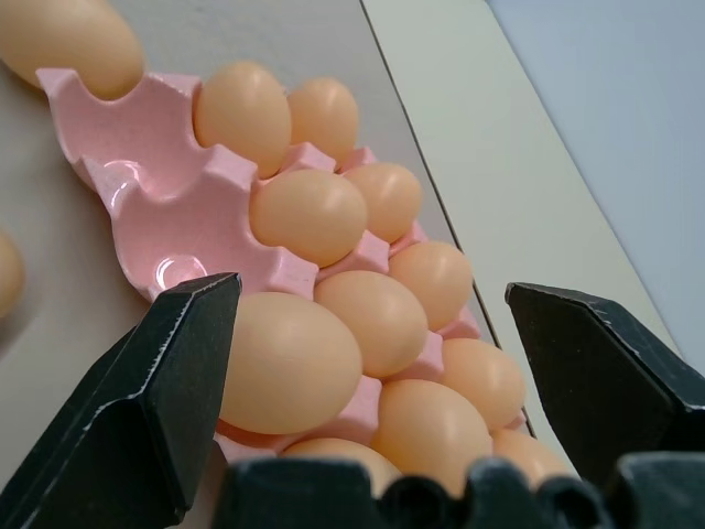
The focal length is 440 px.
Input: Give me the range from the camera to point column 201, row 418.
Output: about 7.4 cm
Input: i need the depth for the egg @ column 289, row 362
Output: about 11.0 cm
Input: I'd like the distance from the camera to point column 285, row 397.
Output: about 10.9 cm
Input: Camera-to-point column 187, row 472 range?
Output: about 6.8 cm
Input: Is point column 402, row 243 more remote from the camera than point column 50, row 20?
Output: yes
